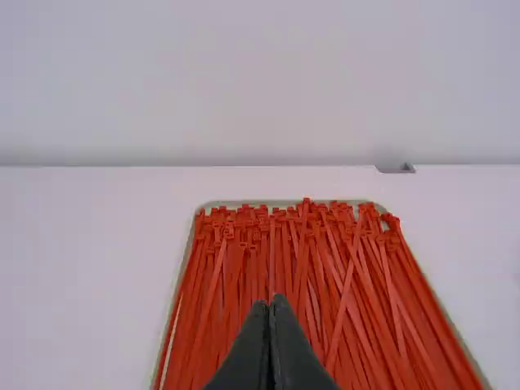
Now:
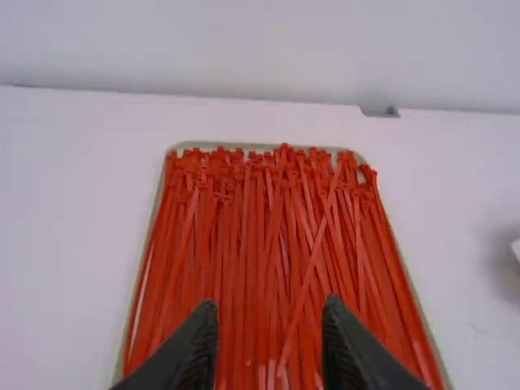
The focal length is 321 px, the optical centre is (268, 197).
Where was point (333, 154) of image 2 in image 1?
[354, 207]
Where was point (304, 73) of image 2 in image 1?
[319, 139]
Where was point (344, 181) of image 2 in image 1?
[368, 229]
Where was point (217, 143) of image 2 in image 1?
[242, 201]
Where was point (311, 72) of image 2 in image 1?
[325, 137]
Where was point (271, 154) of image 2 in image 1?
[293, 208]
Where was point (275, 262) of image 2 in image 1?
[305, 305]
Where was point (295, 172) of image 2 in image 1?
[318, 223]
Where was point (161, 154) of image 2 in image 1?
[190, 214]
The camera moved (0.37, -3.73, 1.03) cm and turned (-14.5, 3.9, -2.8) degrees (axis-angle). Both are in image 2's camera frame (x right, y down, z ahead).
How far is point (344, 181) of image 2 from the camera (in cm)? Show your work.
Same point in image 1: (368, 229)
Lens distortion: small
With the camera's turn undone = (368, 229) rotated by (14.5, -3.9, 2.8) degrees = (345, 152)
Disparity in y = 152 - 181 = -29 px
Pixels from centre = 152 - 197 = -45 px
Depth = (focal length × move down - pixels from centre × move ahead) / disparity = (321 × (-3.73) - (-45) × 1.03) / (-29) = (-1197.33 - (-46.35)) / (-29) = -1150.98 / (-29) = 39.7 cm
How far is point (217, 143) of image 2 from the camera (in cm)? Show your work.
Same point in image 1: (242, 201)
Lens distortion: small
With the camera's turn undone = (242, 201) rotated by (14.5, -3.9, 2.8) degrees = (220, 116)
Disparity in y = 116 - 143 = -27 px
Pixels from centre = 116 - 197 = -81 px
Depth = (focal length × move down - pixels from centre × move ahead) / disparity = (321 × (-3.73) - (-81) × 1.03) / (-27) = (-1197.33 - (-83.43)) / (-27) = -1113.9 / (-27) = 41.3 cm
